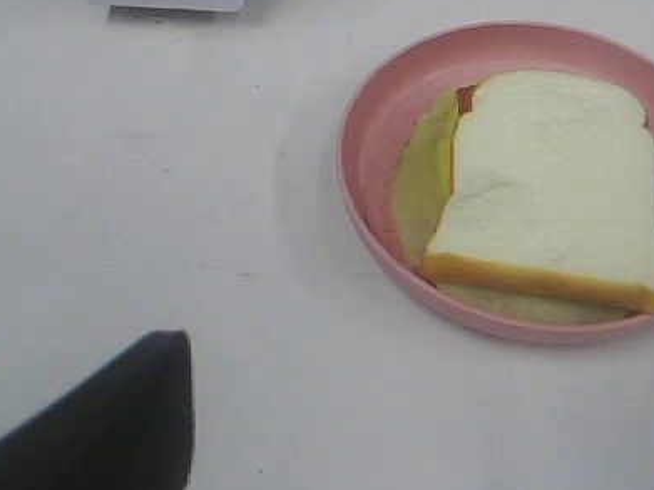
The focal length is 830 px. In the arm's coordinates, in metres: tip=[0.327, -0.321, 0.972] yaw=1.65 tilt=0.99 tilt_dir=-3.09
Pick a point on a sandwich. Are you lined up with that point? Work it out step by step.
Sandwich: at (552, 189)
Spot straight below the gripper: below the picture
Error right in the picture: about 0.071 m
Error up in the picture: about 0.177 m
Picture right, in the arm's axes = (cos(yaw), sin(yaw)) = (cos(1.65), sin(1.65)) = (-0.079, 0.997)
Picture up, in the arm's axes = (-sin(yaw), cos(yaw)) = (-0.997, -0.079)
Move = error right * picture right + error up * picture up = 0.071 * (-0.079, 0.997) + 0.177 * (-0.997, -0.079) = (-0.182, 0.057) m
Target = tip + move = (0.327, -0.321) + (-0.182, 0.057) = (0.145, -0.264) m
Length of the move = sqrt((-0.182)^2 + 0.057^2) = 0.191 m
Lined up (within 0.02 m)? 0.191 >= 0.02, so no
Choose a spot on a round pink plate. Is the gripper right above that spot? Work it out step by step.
Round pink plate: at (373, 124)
Spot straight below the gripper: below the picture
Error right in the picture: about -0.015 m
Error up in the picture: about 0.246 m
Picture right, in the arm's axes = (cos(yaw), sin(yaw)) = (cos(1.65), sin(1.65)) = (-0.079, 0.997)
Picture up, in the arm's axes = (-sin(yaw), cos(yaw)) = (-0.997, -0.079)
Move = error right * picture right + error up * picture up = -0.015 * (-0.079, 0.997) + 0.246 * (-0.997, -0.079) = (-0.244, -0.034) m
Target = tip + move = (0.327, -0.321) + (-0.244, -0.034) = (0.083, -0.355) m
Length of the move = sqrt((-0.244)^2 + (-0.034)^2) = 0.246 m
Lined up (within 0.02 m)? 0.246 >= 0.02, so no
